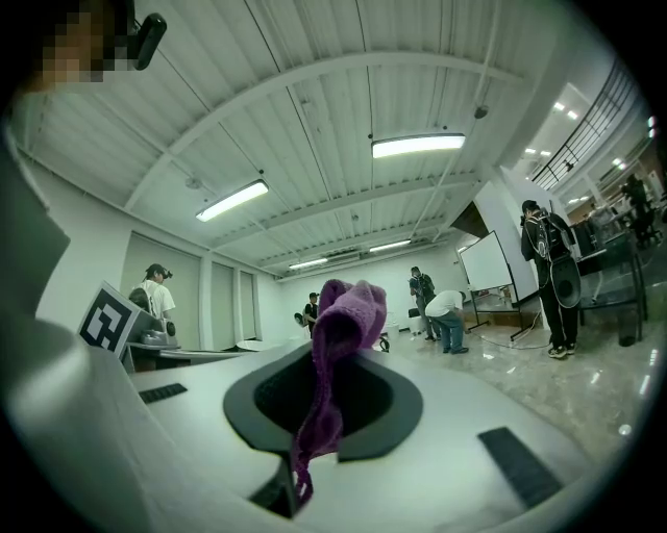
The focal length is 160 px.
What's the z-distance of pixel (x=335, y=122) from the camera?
1341 millimetres.
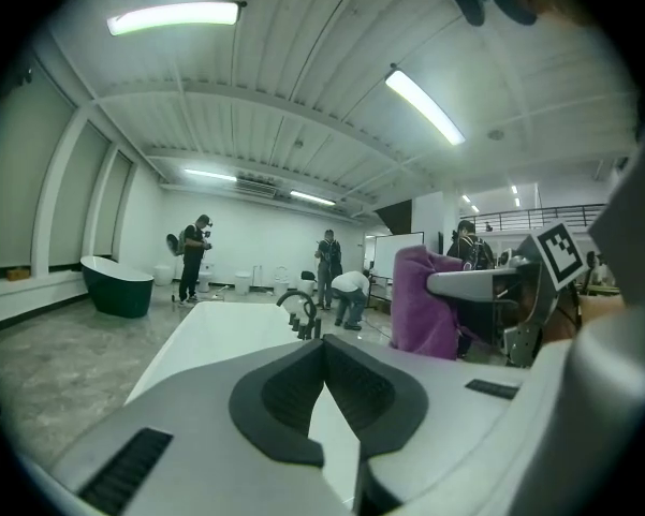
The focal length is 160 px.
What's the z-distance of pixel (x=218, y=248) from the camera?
3878 millimetres.
